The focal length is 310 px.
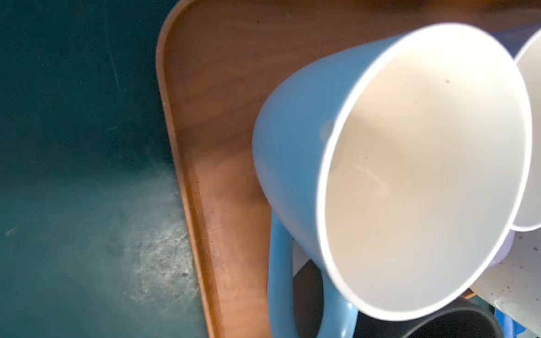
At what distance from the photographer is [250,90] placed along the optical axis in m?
0.17

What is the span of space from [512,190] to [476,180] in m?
0.01

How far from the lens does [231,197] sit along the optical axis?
0.18 meters

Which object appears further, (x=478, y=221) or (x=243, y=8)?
(x=243, y=8)

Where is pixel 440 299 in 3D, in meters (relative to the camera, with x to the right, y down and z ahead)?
(0.053, 0.038, 0.091)

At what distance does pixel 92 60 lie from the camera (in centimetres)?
14.6

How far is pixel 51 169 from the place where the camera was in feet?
0.50

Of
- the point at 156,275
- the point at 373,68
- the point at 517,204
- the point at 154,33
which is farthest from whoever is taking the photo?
the point at 156,275

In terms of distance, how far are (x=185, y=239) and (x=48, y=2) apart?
0.12 metres

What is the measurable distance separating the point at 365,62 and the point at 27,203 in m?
0.16

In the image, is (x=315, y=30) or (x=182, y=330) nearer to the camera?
(x=315, y=30)

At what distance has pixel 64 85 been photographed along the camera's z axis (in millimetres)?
146

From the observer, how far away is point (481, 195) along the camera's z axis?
10.5cm

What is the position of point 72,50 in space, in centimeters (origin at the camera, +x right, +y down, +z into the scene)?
(-8.3, -4.8, 14.3)

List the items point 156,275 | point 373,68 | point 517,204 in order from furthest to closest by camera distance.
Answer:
point 156,275 → point 517,204 → point 373,68

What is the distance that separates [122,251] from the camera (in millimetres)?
170

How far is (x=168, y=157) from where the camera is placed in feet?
0.54

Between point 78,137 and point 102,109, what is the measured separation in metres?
0.02

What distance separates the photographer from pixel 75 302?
0.17m

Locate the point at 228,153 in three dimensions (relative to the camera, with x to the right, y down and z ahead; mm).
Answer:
(-22, -8, 171)

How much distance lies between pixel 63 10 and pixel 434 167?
16.6 cm

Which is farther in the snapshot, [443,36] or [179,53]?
[179,53]
